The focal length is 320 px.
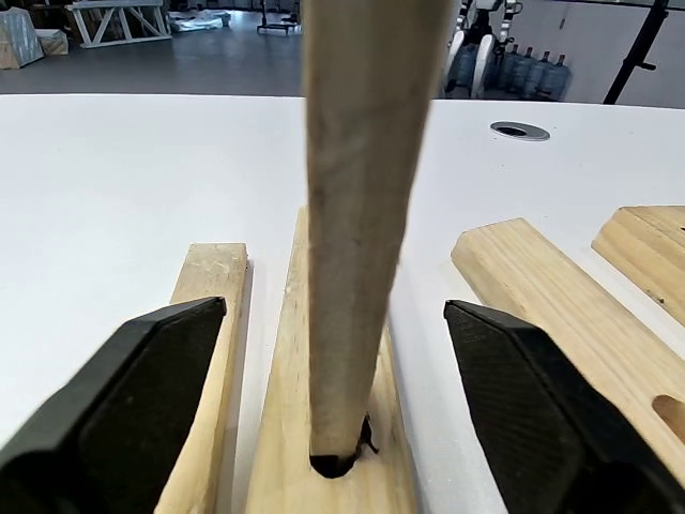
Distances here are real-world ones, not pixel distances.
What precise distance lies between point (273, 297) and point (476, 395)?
0.089m

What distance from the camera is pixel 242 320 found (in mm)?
129

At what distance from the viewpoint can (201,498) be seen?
3.08 inches

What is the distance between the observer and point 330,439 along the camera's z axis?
0.071m

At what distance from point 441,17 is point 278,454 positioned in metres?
0.091

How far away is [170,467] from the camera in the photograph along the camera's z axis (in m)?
0.068

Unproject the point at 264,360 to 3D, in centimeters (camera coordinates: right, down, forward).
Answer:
(-2.8, 2.8, 11.6)

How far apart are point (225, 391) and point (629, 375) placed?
0.128 m

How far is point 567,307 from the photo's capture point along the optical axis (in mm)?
123

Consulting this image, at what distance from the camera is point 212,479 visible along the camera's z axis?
3.28 inches

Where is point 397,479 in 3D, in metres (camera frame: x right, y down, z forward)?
(0.014, 0.049, 0.081)

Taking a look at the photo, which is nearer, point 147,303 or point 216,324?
point 216,324

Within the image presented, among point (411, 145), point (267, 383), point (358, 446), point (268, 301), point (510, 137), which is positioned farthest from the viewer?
point (510, 137)

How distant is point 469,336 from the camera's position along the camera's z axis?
84 millimetres

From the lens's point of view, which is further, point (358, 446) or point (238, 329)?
point (238, 329)

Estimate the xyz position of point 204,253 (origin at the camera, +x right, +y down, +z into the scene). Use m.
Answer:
(-0.061, -0.012, 0.144)

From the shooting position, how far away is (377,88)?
0.032 metres

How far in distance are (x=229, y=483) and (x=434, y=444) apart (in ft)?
0.186

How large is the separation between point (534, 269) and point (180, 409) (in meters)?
0.138

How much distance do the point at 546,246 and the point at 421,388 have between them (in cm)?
9.3

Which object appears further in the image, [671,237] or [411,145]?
[671,237]

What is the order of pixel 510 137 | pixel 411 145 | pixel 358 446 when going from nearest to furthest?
pixel 411 145, pixel 358 446, pixel 510 137

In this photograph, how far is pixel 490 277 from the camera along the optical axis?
0.452 feet
